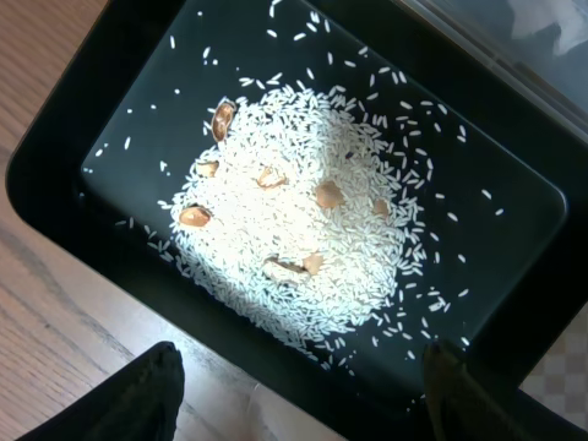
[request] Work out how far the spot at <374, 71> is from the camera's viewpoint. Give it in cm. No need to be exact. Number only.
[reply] 22
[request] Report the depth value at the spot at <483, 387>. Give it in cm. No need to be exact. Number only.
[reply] 7
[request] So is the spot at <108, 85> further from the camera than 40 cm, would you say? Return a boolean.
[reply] false
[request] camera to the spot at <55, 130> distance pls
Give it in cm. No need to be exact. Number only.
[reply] 20
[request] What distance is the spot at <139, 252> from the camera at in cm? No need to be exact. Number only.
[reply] 23
